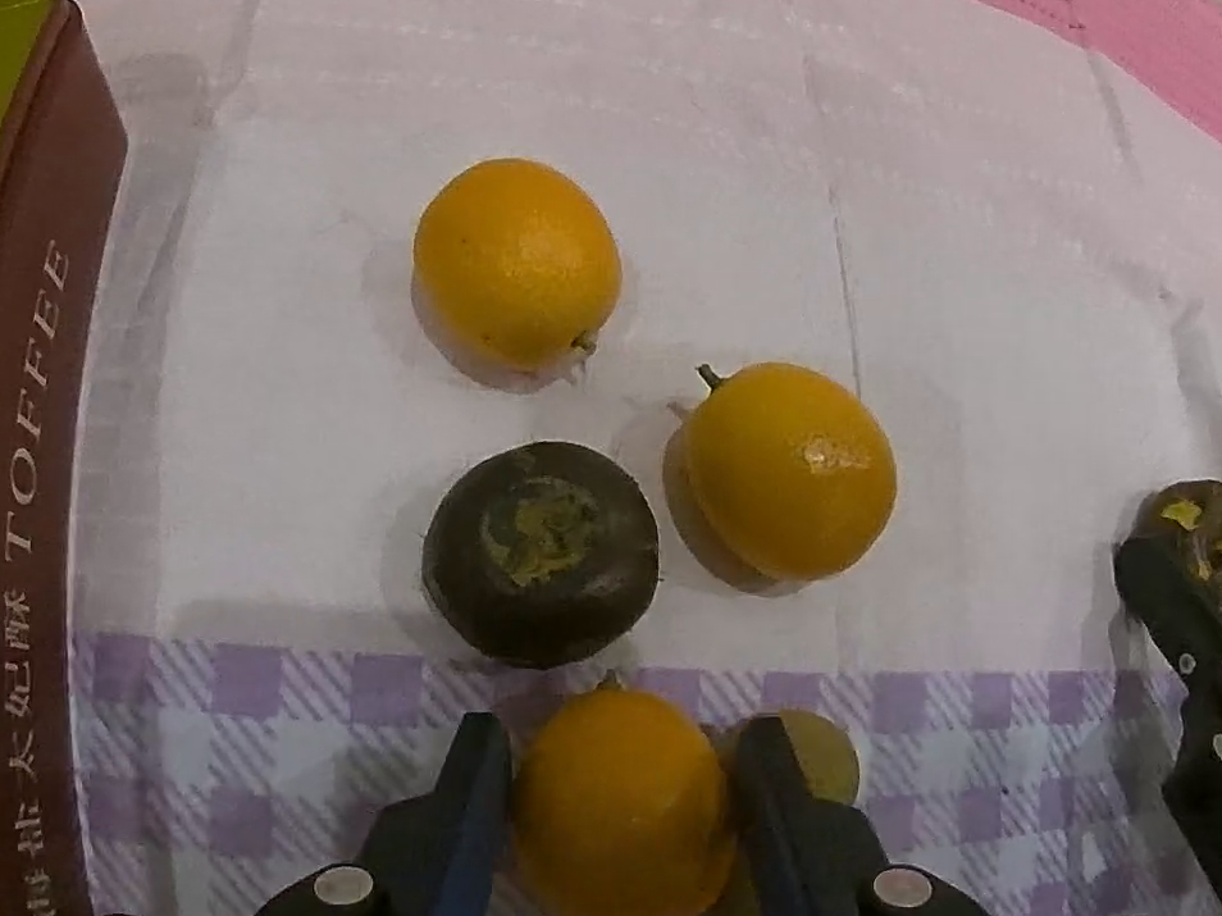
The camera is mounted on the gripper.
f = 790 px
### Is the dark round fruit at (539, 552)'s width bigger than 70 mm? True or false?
false

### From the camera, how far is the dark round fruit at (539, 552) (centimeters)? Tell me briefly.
The dark round fruit at (539, 552) sits 12.3 cm from the camera.

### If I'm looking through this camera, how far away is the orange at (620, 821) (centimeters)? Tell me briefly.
The range from the camera to the orange at (620, 821) is 10.7 cm.

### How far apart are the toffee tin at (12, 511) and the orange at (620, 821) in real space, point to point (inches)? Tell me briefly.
The Euclidean distance from the toffee tin at (12, 511) to the orange at (620, 821) measures 4.3 in.

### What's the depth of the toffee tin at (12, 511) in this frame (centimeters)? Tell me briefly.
The camera sees the toffee tin at (12, 511) at a depth of 10.1 cm.

